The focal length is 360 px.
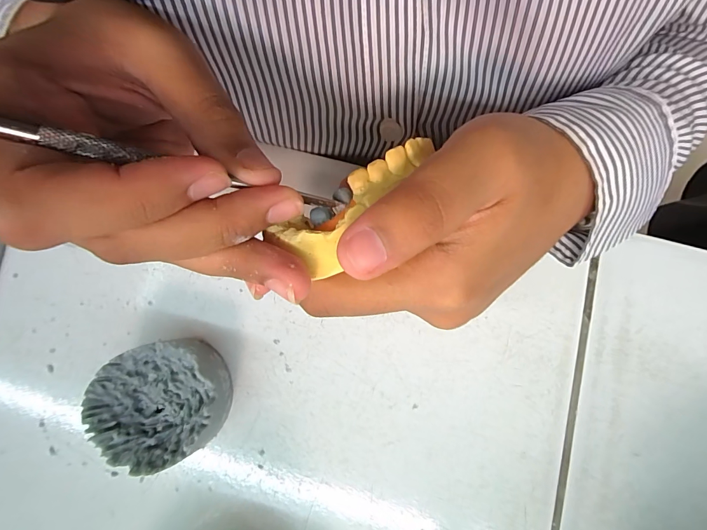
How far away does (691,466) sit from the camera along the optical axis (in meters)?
0.161

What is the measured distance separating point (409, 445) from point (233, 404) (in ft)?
0.280

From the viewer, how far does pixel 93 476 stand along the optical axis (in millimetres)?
165

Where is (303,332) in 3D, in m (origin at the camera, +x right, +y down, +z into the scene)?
(-0.025, 0.033, 0.178)

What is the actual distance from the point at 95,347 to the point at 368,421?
0.140 m

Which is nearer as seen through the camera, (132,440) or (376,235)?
(376,235)

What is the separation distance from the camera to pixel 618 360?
0.562 ft

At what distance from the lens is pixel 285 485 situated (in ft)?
0.535

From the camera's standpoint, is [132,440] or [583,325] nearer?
[132,440]

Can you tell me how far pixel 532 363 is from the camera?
17.2 cm

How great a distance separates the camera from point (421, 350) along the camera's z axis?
17.5cm

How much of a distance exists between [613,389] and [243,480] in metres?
0.179

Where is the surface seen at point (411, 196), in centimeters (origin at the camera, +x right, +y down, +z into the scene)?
(1.5, -1.8, 9.4)

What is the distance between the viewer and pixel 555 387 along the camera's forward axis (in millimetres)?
170

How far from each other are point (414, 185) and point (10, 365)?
0.703 feet

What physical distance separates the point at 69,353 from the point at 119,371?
48 mm

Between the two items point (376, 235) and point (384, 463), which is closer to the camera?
point (376, 235)

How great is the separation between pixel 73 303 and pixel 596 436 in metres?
0.262

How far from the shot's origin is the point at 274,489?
0.534 ft

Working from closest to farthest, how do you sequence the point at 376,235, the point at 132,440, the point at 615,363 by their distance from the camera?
the point at 376,235
the point at 132,440
the point at 615,363

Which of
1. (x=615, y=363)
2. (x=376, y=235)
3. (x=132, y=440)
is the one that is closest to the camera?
(x=376, y=235)

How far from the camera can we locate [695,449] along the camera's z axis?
0.534 ft

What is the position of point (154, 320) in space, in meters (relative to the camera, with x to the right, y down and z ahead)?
(-0.100, 0.028, 0.180)
